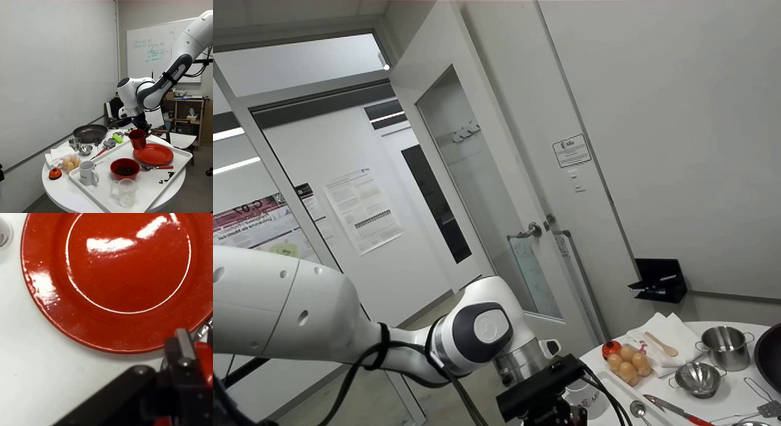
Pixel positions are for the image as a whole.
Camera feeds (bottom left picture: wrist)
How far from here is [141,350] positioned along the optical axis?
34.6cm

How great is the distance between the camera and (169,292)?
0.371m

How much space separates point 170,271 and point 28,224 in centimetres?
18.5

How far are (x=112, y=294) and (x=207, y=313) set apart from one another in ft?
0.389

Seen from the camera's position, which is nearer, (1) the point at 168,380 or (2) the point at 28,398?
(1) the point at 168,380

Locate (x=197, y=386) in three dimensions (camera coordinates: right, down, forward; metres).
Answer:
(0.032, 0.024, 0.103)

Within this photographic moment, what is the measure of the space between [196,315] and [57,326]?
0.165m

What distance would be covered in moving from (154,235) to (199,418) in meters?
0.329

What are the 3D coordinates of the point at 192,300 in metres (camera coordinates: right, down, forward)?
(0.105, -0.023, 0.359)

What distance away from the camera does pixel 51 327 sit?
1.280ft

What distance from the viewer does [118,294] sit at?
14.86 inches

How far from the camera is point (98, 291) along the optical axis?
0.381 m

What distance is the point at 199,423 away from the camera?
0.085 metres

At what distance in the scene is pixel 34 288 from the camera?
1.230 ft

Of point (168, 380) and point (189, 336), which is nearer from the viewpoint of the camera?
point (168, 380)

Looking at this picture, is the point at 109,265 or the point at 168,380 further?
the point at 109,265

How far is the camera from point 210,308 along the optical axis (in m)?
0.348
